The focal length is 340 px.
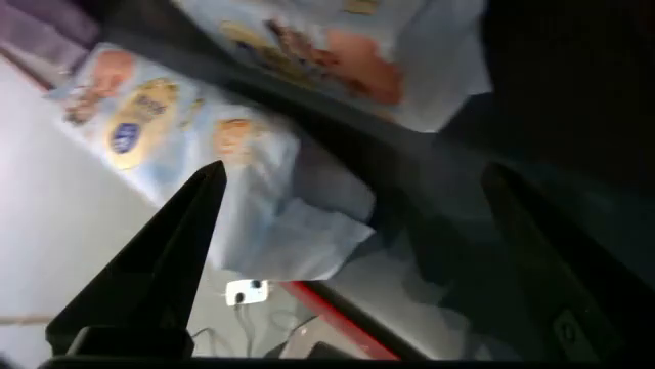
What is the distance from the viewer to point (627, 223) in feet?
0.577

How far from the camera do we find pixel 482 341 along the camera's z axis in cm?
18.7

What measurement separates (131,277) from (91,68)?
0.234 meters

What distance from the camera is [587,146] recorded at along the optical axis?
0.192 m

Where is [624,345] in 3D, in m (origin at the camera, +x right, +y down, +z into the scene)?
(0.054, 0.030, 0.060)

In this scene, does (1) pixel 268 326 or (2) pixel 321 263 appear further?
(1) pixel 268 326

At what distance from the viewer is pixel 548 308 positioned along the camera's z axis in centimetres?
8.3

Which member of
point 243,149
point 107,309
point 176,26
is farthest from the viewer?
point 176,26

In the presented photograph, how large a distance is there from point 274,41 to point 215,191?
124 millimetres

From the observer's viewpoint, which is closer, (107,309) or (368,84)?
(107,309)

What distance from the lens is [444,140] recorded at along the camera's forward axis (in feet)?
0.735

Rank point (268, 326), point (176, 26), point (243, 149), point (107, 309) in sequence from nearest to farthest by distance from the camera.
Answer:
1. point (107, 309)
2. point (243, 149)
3. point (176, 26)
4. point (268, 326)

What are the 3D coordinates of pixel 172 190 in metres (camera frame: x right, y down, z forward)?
(-0.075, 0.003, 0.162)

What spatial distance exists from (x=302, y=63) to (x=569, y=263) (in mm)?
175

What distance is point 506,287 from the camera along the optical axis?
18.9cm

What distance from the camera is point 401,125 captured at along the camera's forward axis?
0.239m

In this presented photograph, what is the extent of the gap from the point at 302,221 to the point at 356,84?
0.084 m

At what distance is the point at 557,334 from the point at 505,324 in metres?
0.121

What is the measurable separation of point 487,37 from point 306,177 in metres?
0.172

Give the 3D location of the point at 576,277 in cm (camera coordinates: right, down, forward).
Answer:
(5.5, 2.1, 7.3)

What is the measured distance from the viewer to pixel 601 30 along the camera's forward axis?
20.8 cm

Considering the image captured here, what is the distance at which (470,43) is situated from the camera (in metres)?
0.182

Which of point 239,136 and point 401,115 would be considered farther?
point 401,115
